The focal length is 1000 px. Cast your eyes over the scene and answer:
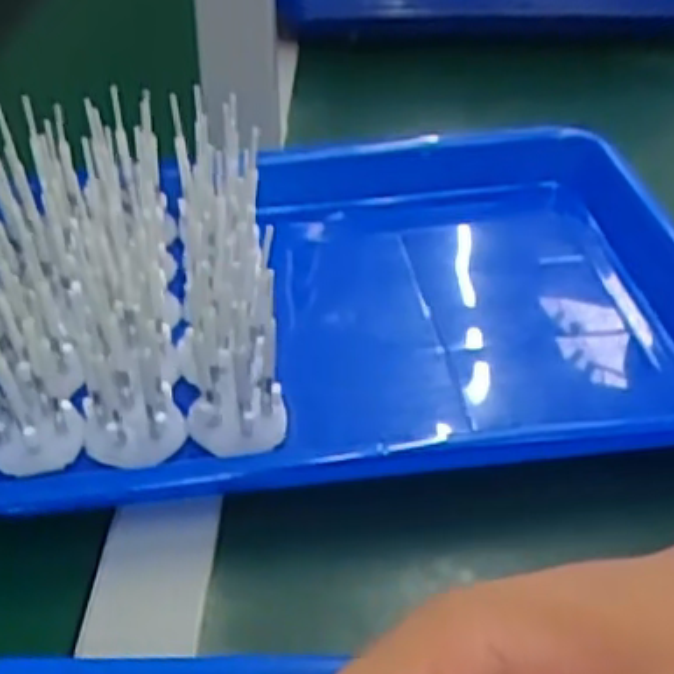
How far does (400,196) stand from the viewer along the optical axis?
55.8 cm

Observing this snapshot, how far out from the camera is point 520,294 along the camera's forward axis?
0.485m

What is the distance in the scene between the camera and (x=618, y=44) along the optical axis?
2.642ft

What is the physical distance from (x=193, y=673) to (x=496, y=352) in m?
0.217

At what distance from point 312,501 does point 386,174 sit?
23.4cm

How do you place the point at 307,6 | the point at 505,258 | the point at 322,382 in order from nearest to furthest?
the point at 322,382
the point at 505,258
the point at 307,6

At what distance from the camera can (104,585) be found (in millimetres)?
347

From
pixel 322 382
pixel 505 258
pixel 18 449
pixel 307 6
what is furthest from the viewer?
pixel 307 6

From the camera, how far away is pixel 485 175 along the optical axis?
0.560 meters

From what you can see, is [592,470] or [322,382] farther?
[322,382]

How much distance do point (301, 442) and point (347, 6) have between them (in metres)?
0.442

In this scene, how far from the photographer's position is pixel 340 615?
337 millimetres

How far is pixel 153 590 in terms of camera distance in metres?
0.346

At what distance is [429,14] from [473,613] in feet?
2.085

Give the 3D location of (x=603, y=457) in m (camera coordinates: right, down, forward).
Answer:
(0.104, 0.048, 0.390)

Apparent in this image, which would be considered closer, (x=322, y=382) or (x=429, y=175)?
(x=322, y=382)

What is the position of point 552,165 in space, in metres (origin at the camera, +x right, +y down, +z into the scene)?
(0.118, -0.093, 0.560)

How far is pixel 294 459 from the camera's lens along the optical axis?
0.391m

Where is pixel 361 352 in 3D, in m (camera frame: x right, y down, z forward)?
(0.011, 0.008, 0.454)

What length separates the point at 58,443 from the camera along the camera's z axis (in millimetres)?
384

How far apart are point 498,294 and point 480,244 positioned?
0.061 m

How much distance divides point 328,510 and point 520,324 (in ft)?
0.463

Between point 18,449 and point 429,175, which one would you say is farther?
point 429,175
